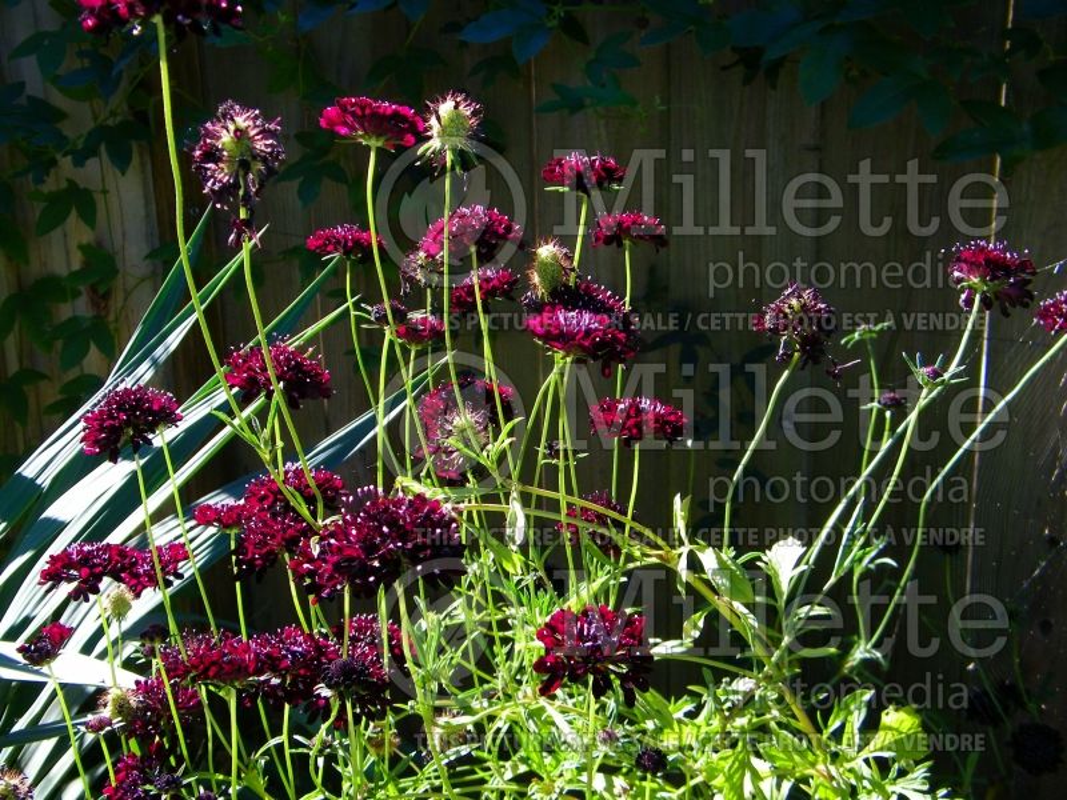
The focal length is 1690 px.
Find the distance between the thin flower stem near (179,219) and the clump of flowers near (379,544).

approximately 15.5 cm

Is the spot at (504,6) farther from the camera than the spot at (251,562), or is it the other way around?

the spot at (504,6)

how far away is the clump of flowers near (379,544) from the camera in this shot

approximately 69.7 cm

